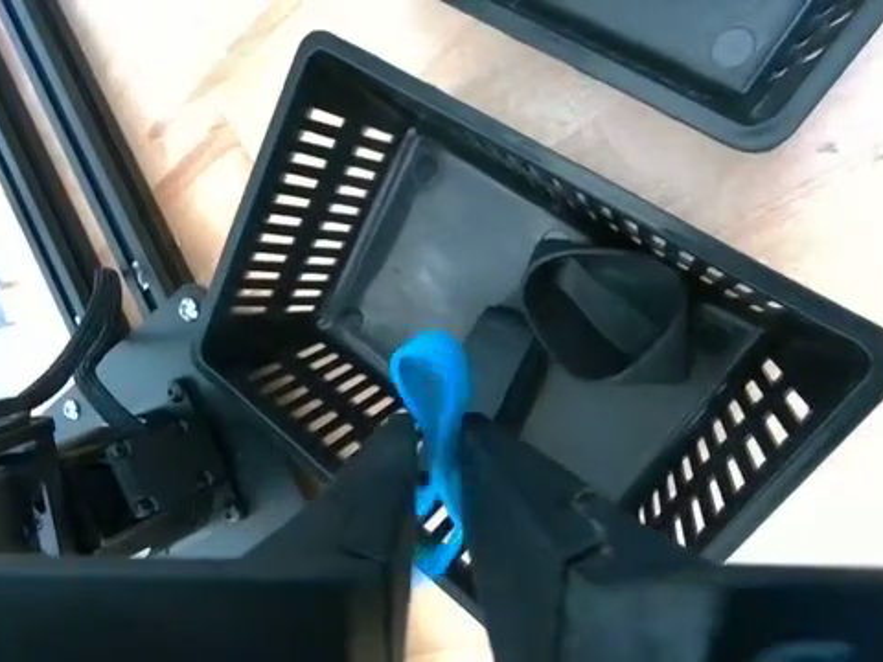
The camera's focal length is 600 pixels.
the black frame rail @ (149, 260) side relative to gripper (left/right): left
